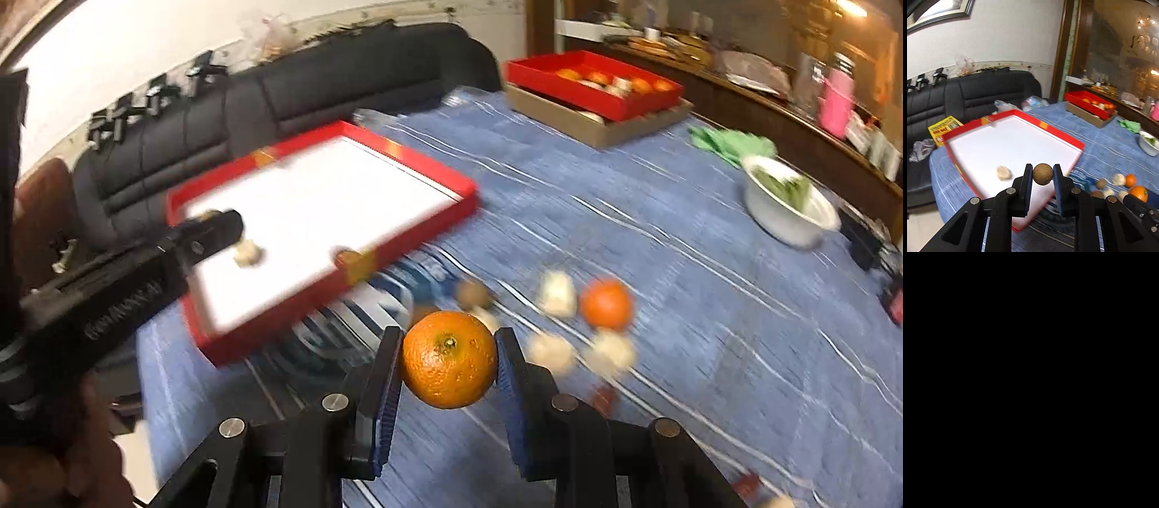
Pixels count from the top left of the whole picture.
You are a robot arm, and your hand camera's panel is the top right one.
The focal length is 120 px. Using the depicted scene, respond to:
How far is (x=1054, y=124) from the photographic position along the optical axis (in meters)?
0.424

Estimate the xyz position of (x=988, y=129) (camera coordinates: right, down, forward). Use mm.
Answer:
(-127, 8, 326)

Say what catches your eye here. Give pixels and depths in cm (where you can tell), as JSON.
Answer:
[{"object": "round brown fruit", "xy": [1042, 174], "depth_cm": 10.5}, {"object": "white floor", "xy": [1014, 142], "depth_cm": 29.5}, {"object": "white bowl", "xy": [1149, 146]}, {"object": "black sofa", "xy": [923, 108]}, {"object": "pale chunk", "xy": [1003, 173], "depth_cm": 19.3}]

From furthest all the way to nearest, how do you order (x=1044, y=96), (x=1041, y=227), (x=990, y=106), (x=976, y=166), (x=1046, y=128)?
(x=1044, y=96), (x=990, y=106), (x=1046, y=128), (x=976, y=166), (x=1041, y=227)

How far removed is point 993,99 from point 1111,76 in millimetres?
1199

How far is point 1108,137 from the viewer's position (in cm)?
39.0

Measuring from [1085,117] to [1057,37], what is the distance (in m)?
1.610

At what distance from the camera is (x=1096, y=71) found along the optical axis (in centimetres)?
108.0

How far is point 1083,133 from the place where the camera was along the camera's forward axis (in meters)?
0.391

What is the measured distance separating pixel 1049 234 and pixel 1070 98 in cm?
54.8

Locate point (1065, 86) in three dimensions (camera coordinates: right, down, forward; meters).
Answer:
(0.375, -0.472, 1.314)

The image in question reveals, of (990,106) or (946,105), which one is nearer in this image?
(946,105)

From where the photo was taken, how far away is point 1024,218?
0.140 meters

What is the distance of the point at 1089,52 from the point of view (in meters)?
1.100

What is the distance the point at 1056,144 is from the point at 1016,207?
0.265 meters

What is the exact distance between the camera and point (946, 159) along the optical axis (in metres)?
0.202

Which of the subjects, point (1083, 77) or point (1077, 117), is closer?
point (1077, 117)

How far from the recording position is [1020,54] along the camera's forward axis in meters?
1.292
